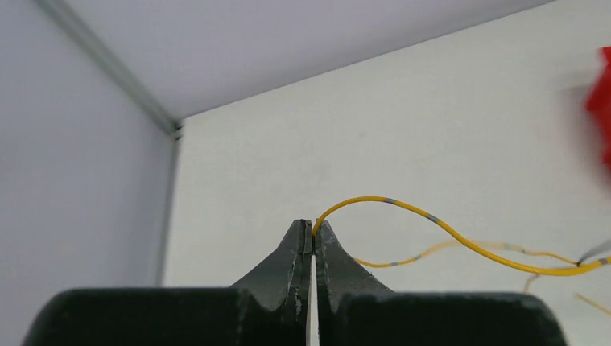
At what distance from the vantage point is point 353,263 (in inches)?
3.69

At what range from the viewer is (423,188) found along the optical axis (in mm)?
486

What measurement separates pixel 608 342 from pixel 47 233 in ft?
2.17

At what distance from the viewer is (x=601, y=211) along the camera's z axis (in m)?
0.39

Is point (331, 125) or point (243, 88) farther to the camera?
point (243, 88)

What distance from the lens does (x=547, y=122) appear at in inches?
18.86

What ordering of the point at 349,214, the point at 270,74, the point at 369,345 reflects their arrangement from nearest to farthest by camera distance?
the point at 369,345 < the point at 349,214 < the point at 270,74

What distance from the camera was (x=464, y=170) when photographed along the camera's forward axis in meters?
0.48

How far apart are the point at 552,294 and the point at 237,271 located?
1.311 ft

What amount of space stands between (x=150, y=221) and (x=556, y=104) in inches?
27.46

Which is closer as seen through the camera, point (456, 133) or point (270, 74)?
point (456, 133)

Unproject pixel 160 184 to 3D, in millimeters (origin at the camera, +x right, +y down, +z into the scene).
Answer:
(-290, 24, 710)

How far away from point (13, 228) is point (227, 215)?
270mm

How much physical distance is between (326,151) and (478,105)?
0.25 meters

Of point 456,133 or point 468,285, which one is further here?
point 456,133

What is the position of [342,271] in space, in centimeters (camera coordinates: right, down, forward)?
(0.9, 2.5, 8.7)

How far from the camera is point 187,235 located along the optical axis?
585mm

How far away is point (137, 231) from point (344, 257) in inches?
23.98

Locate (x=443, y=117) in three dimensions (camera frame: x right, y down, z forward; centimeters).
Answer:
(21.6, -8.6, 54.3)

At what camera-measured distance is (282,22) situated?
2.036 feet

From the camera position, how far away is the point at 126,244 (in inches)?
23.09

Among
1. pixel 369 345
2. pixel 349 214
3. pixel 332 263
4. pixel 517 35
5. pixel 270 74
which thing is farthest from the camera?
pixel 270 74

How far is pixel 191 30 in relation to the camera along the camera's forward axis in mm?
620
